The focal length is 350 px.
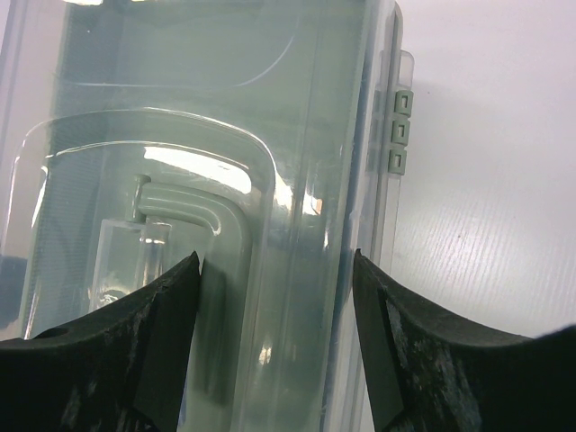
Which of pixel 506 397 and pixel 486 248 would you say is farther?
pixel 486 248

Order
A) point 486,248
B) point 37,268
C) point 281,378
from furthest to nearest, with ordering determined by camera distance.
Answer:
point 486,248, point 37,268, point 281,378

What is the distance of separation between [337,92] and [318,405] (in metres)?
0.14

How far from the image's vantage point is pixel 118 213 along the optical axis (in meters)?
0.16

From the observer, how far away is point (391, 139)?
172mm

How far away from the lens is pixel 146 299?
98 mm

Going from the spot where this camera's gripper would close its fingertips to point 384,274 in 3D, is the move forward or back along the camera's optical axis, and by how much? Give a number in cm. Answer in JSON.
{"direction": "back", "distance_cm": 3.1}

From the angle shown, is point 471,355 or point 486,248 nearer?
point 471,355

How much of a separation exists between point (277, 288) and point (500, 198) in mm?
254

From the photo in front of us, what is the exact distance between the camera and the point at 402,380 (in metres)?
0.08

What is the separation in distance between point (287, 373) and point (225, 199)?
77 millimetres

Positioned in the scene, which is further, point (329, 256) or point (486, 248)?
point (486, 248)

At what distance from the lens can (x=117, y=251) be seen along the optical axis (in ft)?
0.51

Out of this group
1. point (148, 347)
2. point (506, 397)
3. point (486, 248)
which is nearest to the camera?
point (506, 397)

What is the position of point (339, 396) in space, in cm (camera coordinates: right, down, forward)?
(2.2, 8.1, 15.9)

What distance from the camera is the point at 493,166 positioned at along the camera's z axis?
0.31 meters

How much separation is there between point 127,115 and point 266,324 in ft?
0.40

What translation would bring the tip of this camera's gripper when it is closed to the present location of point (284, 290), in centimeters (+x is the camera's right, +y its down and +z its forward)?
(0.4, 1.1, 0.3)

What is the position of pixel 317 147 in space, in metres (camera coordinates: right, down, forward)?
(0.012, -0.032, 0.162)

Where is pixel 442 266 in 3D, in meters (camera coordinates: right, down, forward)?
(0.137, 0.044, 0.318)

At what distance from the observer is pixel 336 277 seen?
15.3cm

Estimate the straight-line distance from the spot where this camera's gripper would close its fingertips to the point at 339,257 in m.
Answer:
0.03

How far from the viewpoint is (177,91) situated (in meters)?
0.17

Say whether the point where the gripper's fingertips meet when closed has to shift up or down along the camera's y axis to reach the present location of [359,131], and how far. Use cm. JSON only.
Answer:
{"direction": "up", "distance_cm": 5.9}

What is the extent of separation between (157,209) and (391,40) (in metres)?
0.14

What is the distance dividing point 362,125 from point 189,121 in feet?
0.27

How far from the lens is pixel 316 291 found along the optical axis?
0.500ft
